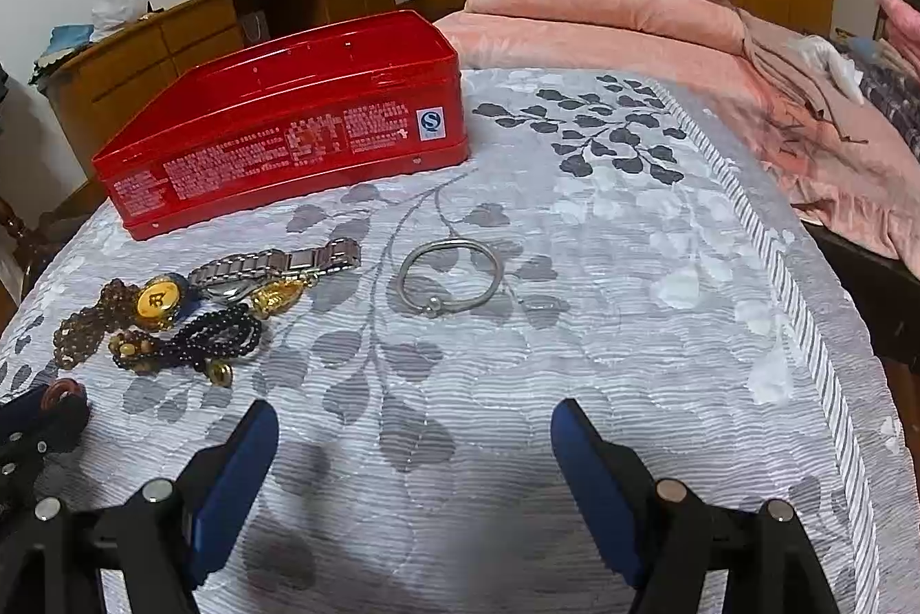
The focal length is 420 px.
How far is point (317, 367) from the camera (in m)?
0.161
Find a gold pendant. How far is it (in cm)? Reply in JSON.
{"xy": [277, 296], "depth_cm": 18.4}
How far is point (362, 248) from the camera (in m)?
0.206
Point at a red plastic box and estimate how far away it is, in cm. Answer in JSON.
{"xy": [346, 103], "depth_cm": 21.1}
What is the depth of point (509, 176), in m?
0.232
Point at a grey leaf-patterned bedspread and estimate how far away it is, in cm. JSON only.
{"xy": [414, 579], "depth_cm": 10.3}
